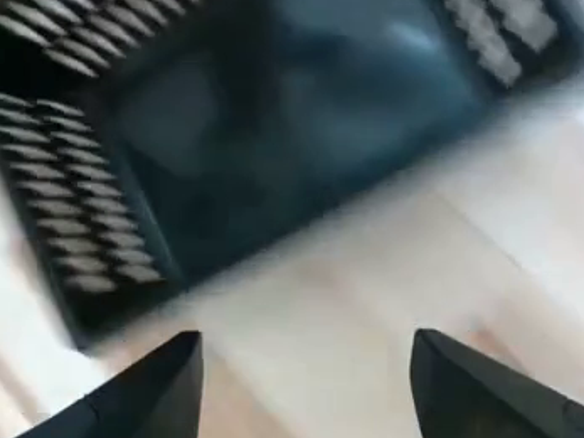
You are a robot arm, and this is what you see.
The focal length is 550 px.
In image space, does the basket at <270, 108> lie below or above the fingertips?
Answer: above
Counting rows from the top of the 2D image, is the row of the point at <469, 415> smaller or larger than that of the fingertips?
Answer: larger
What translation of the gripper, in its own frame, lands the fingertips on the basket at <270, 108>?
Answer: left 0.009 m, up 0.037 m and forward 0.109 m
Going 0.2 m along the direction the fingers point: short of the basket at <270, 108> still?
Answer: no
